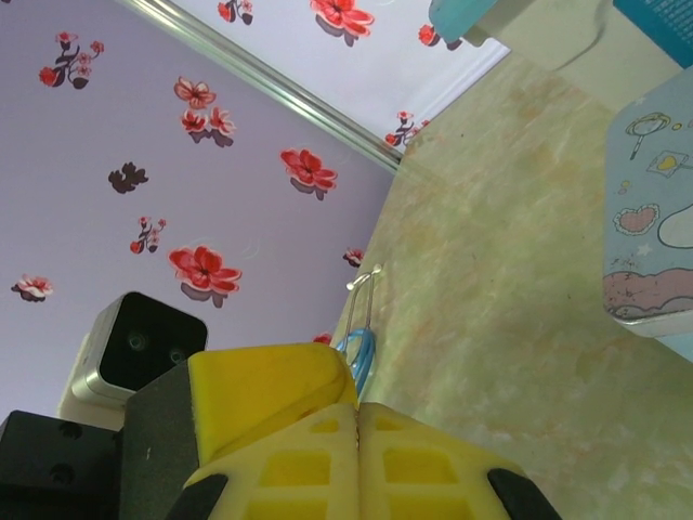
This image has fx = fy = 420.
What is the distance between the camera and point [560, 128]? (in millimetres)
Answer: Approximately 399 millimetres.
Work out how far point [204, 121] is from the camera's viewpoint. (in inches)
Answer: Approximately 29.4 inches.
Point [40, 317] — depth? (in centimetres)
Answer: Approximately 57.9 centimetres.
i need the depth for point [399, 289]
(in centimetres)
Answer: Approximately 54.1 centimetres.
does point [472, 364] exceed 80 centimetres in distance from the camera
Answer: Nope.
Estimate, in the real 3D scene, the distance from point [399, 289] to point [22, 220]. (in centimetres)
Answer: Approximately 54.3 centimetres.
